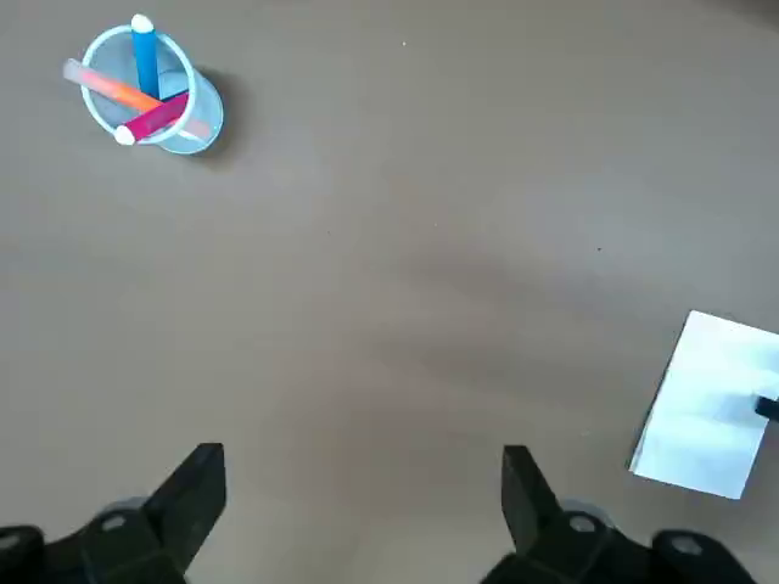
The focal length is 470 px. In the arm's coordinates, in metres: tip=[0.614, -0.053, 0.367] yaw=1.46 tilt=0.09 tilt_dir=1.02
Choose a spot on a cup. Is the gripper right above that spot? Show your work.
Cup: pixel (205, 117)
Going straight down, the gripper lands at: (362, 289)
Error right in the image: about -0.142 m
Error up in the image: about 0.169 m
Image right, in the arm's axes = (cos(yaw), sin(yaw)) = (cos(1.46), sin(1.46)) = (0.111, 0.994)
Image up, in the arm's axes = (-sin(yaw), cos(yaw)) = (-0.994, 0.111)
Move = error right * image right + error up * image up = -0.142 * (0.111, 0.994) + 0.169 * (-0.994, 0.111) = (-0.184, -0.122) m
Goal = tip + move = (0.614, -0.053) + (-0.184, -0.122) = (0.430, -0.175) m
Distance to move = sqrt((-0.184)^2 + (-0.122)^2) = 0.221 m
Lined up (within 0.02 m)? 0.221 >= 0.02, so no
